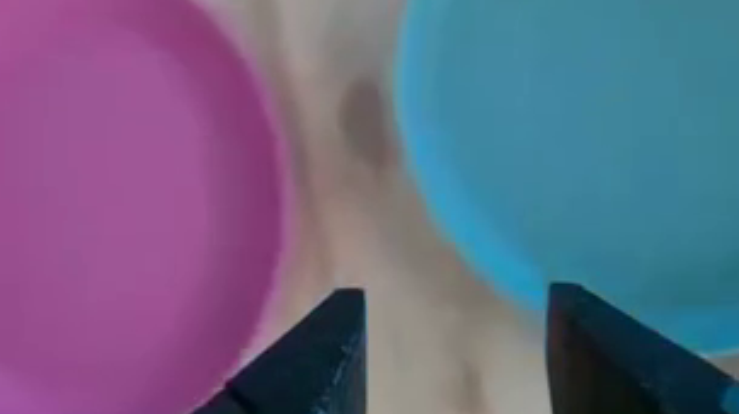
> Checking: how far is the point at <71, 64> from my camera right now?
Roughly 31.9 centimetres
> need distance the point at <260, 146> to the point at <71, 64>
Roughly 9.2 centimetres
> Can you tell how far the point at <199, 66> is from the camera?
Roughly 30.1 centimetres
> Please compute the straight-line distance between the point at <735, 187> and the point at <199, 66>.
Roughly 19.9 centimetres
> Does the point at <735, 187> fall at a range of less than 18 centimetres from the camera? Reply YES or NO.
NO
